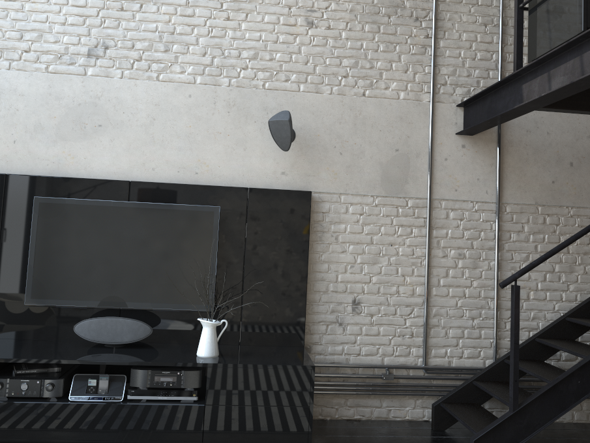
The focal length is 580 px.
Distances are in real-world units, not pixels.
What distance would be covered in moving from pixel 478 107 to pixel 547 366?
196cm

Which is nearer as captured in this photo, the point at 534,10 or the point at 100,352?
the point at 534,10

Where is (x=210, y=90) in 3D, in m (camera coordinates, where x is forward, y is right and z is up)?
(4.44, -0.65, 1.02)

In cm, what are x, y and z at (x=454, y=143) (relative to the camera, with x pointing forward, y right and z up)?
(463, 129, 63)

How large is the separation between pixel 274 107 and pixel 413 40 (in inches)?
50.3

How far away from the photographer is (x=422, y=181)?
4593 mm

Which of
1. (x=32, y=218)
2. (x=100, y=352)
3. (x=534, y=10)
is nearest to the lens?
(x=534, y=10)

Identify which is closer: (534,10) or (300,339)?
(534,10)

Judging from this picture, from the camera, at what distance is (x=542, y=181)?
470cm

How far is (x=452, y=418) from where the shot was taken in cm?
435

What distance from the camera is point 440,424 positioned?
14.3ft

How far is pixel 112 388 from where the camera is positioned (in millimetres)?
3731

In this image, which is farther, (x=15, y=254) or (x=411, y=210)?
(x=411, y=210)

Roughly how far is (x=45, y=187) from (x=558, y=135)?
4.06 m

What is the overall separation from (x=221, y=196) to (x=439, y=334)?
201cm

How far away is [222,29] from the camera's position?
14.6 feet

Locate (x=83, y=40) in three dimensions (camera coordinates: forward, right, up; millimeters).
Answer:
(4343, -1617, 1382)

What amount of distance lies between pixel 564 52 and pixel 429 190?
162 cm

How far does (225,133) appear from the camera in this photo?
14.6ft

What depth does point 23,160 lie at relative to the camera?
4.29 metres

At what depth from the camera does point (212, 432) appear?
3706mm

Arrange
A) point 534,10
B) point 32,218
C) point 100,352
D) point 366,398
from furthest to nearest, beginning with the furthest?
point 366,398 > point 32,218 > point 100,352 > point 534,10

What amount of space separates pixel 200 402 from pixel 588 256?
3275 millimetres
